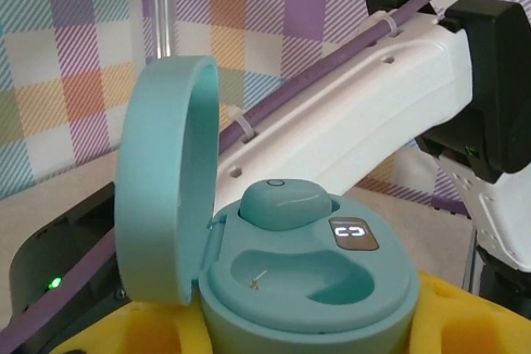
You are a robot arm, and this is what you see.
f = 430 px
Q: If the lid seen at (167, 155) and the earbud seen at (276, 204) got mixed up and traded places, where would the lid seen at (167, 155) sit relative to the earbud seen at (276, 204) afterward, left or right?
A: right
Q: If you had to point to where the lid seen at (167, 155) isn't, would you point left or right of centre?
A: right
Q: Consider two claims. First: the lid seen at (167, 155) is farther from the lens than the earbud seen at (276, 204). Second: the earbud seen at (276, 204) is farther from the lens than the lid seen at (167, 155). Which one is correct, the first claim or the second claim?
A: the second claim
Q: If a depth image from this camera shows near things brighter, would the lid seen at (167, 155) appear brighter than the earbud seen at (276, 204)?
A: yes
